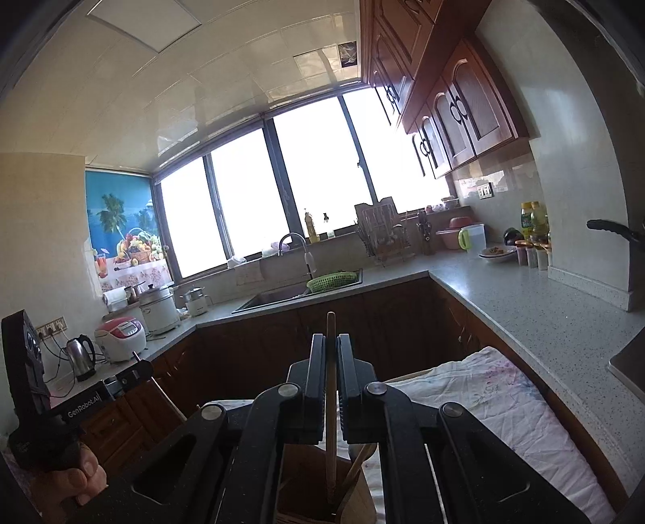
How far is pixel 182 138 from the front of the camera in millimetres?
1666

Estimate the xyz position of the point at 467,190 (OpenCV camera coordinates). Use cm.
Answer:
(100.3, -61.4, 150.0)

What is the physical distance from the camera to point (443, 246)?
4.970 feet

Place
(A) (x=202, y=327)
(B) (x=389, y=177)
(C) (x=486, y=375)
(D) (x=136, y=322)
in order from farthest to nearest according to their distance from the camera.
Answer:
(B) (x=389, y=177) > (A) (x=202, y=327) > (D) (x=136, y=322) > (C) (x=486, y=375)

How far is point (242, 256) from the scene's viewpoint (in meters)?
2.087

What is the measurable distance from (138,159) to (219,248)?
4.033 feet

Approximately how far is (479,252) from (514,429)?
3.276ft

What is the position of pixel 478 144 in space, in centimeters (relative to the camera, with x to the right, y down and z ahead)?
(58.2, -51.1, 72.6)

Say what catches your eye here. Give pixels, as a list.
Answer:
- light wooden chopstick (331, 403)

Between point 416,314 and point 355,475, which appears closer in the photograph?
point 355,475

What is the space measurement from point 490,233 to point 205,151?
243.1 cm

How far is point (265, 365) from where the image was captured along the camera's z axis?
55.08 inches

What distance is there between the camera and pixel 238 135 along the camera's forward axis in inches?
72.68

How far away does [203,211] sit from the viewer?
204.5 cm

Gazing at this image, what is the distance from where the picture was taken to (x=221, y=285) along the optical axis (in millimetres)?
1937

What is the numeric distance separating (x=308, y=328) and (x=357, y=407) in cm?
126.4

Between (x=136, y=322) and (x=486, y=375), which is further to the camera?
(x=136, y=322)

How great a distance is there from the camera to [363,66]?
51.64 inches
